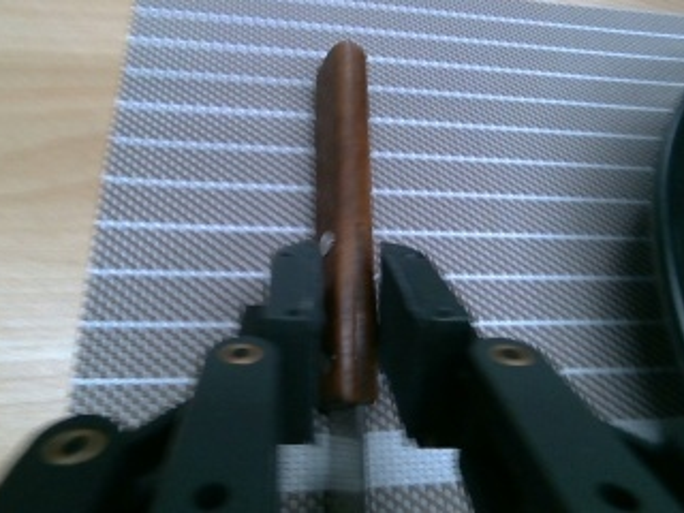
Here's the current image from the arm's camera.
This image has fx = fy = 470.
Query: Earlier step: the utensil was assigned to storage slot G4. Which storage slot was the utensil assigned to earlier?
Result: Slot G4
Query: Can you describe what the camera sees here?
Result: Two black gripper fingers are on either side of a brown wooden handle, which lies over a grey woven placemat with white stripes. The placemat is on a light wooden surface. Part of a dark, curved object shows at the right edge.
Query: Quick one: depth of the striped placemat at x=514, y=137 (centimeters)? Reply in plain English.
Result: The estimated depth of the striped placemat at x=514, y=137 from the camera is 15.1cm.
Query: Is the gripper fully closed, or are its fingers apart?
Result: Its fingers are apart.
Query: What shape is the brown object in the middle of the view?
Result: It is long, narrow and straight, with a rounded far end.
